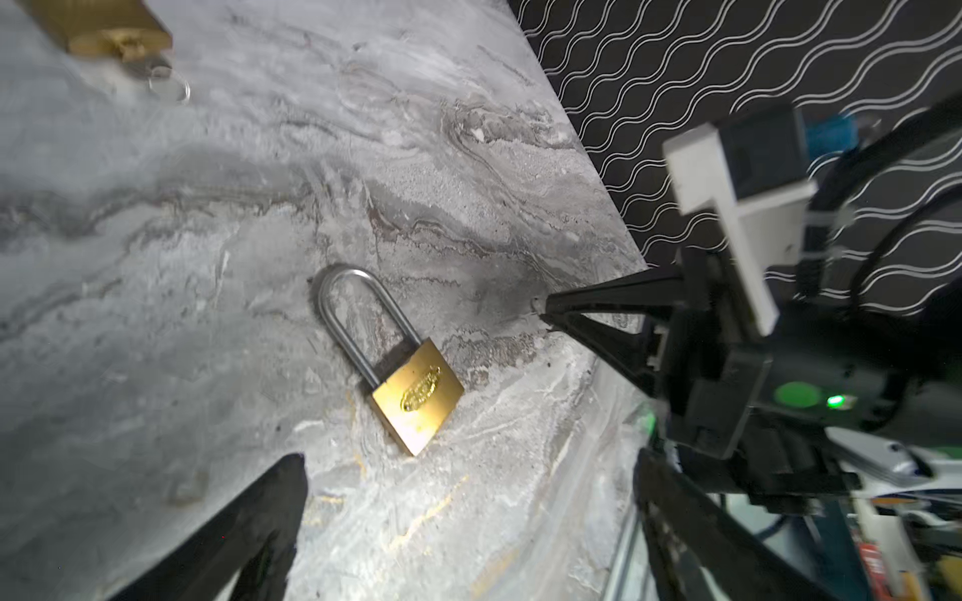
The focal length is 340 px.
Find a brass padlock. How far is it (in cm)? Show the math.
Position in the image: (416, 399)
Opposite edges: (329, 271), (440, 427)
Span in pixels = sqrt((440 - 329)**2 + (427 - 271)**2) = 191 px
Physical span ~ 11.8 cm
Depth = focal length * physical span / span in pixels = 340 * 11.8 / 191 = 21.0 cm
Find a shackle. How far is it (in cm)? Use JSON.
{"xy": [338, 272], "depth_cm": 22.2}
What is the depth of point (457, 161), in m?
0.351
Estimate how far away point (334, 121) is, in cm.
26.5
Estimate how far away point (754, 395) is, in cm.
14.6
